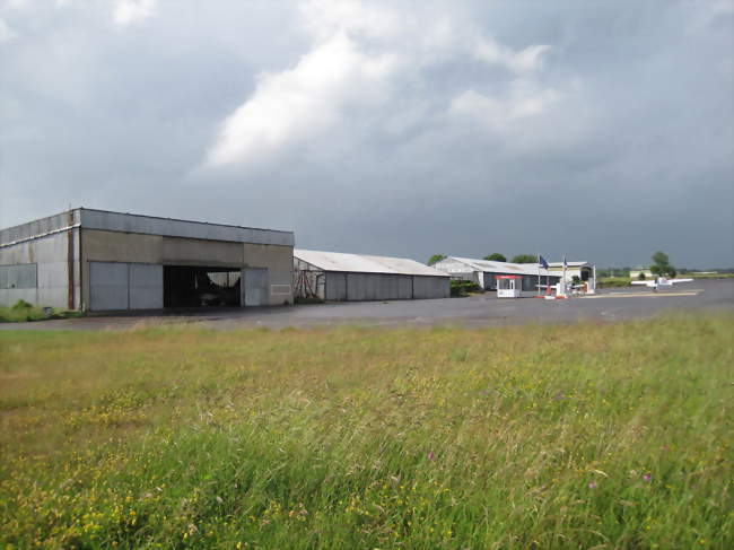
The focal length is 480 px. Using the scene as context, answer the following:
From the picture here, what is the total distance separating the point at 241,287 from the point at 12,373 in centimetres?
3138

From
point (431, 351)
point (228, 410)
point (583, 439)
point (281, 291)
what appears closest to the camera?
point (583, 439)

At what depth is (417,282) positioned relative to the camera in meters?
59.1

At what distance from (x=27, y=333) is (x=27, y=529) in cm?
1617

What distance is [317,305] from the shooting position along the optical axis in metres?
40.4

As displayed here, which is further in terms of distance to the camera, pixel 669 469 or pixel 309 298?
pixel 309 298

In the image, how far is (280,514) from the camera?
10.1 feet

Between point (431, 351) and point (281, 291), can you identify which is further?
point (281, 291)

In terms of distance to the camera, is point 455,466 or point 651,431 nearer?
point 455,466

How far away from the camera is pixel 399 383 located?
6543 mm

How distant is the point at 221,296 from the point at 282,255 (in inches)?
252

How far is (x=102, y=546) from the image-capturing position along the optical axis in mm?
2920

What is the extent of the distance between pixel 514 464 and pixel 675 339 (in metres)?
8.73

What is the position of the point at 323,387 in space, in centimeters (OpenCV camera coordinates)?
(-59, 153, 659)

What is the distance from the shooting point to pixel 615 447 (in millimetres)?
3973

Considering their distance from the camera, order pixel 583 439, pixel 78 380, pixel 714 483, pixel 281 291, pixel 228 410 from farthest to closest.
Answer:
pixel 281 291, pixel 78 380, pixel 228 410, pixel 583 439, pixel 714 483

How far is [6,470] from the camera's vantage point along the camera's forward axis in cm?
388

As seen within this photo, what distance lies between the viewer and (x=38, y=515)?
3021 millimetres

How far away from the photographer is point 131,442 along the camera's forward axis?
436cm

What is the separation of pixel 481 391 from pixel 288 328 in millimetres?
11258

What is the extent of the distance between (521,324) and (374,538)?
1476 centimetres

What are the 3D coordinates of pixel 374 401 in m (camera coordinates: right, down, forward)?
(0.08, 1.39, 5.33)

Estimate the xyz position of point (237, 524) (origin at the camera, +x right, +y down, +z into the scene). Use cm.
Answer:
(-82, 158, 307)
